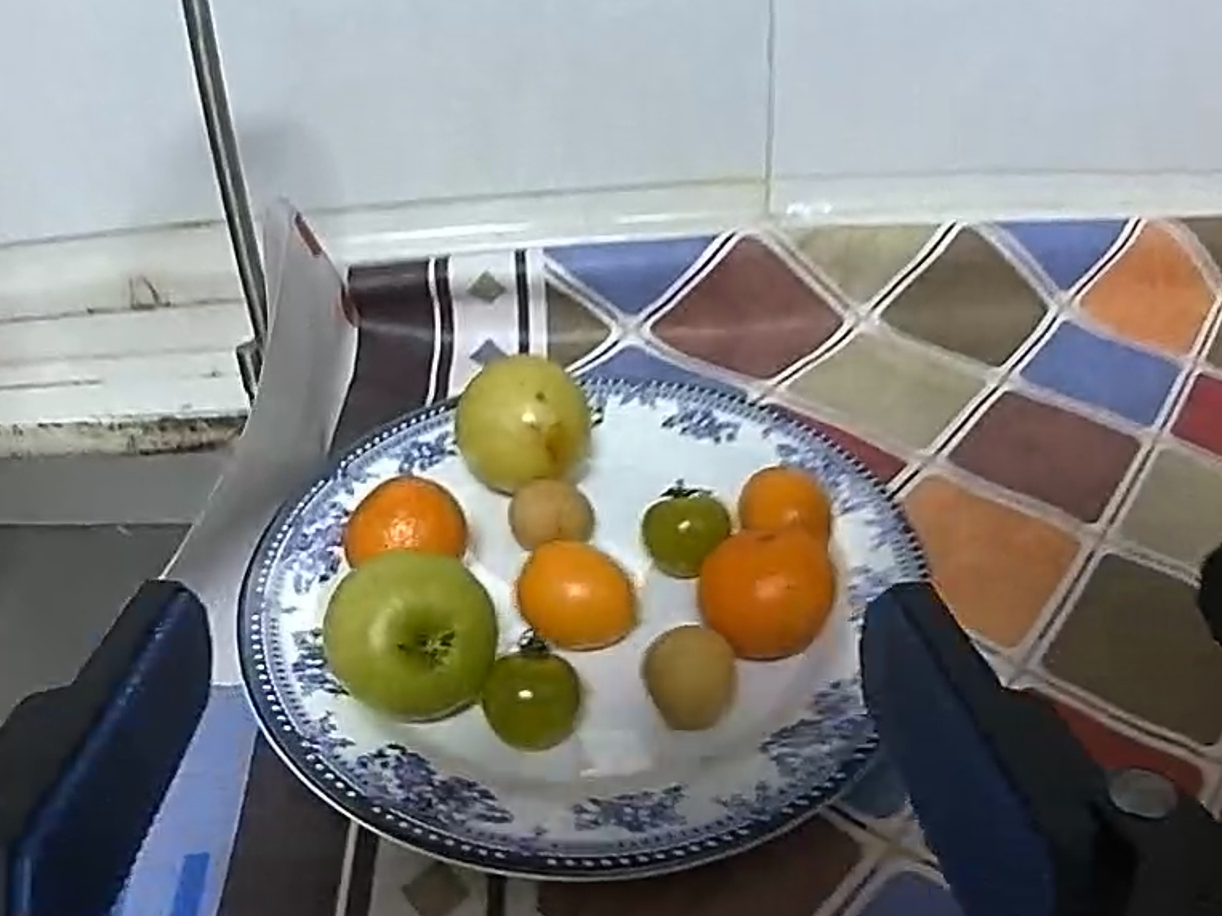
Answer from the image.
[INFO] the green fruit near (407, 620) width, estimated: 0.05 m
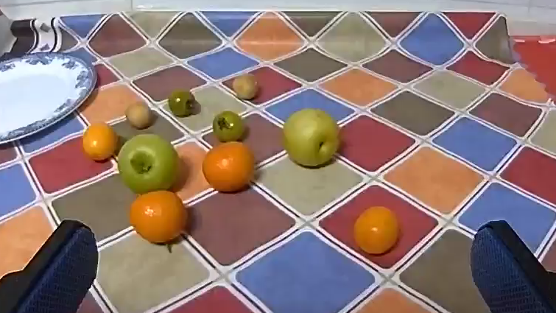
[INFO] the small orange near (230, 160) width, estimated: 0.04 m
